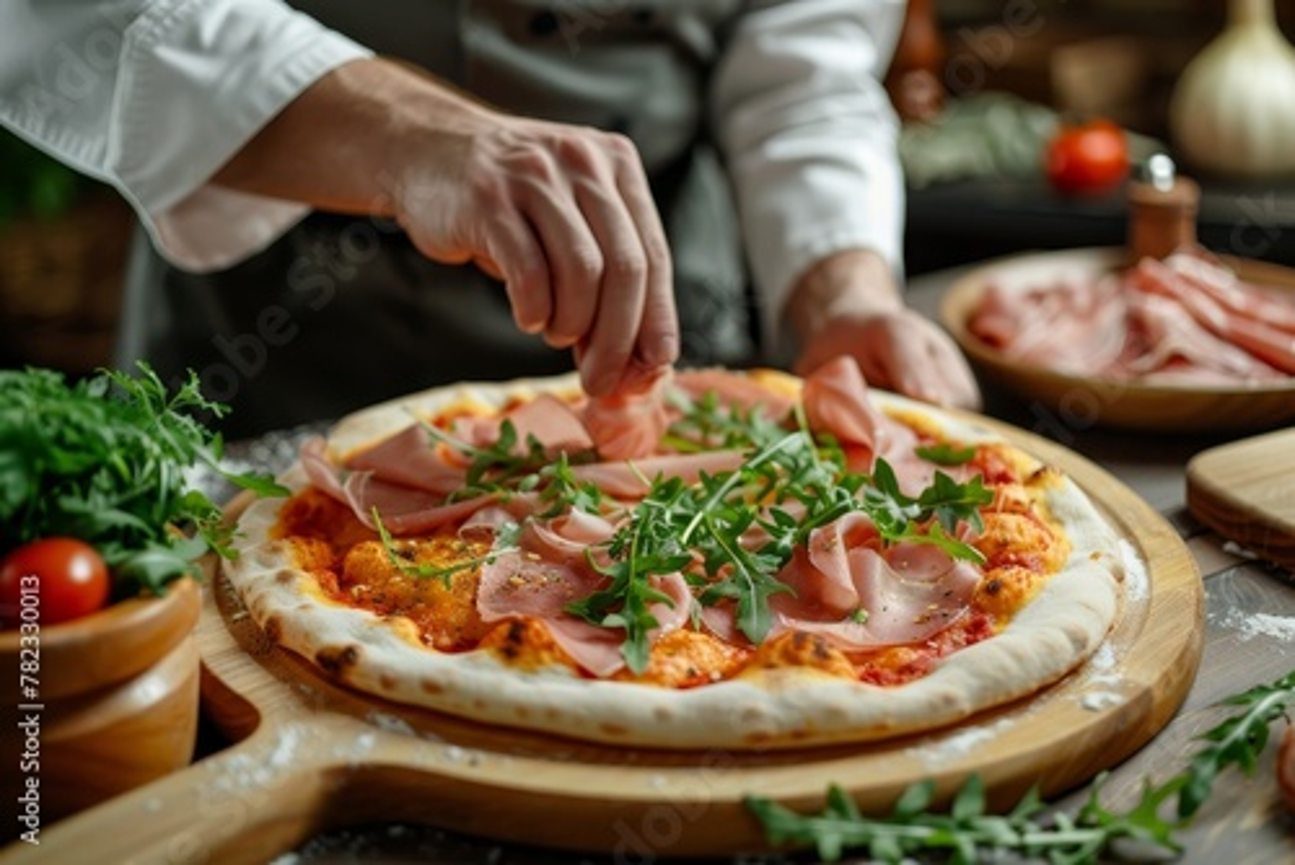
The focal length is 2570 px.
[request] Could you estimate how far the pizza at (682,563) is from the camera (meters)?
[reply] 0.920 m
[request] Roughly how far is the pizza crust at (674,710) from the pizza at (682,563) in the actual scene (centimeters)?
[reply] 8.0 cm
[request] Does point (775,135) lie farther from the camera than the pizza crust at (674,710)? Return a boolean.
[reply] true
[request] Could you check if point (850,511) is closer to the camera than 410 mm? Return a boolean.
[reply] false
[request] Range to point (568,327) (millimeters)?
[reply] 994 mm
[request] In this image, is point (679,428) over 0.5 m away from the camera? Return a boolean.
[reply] true
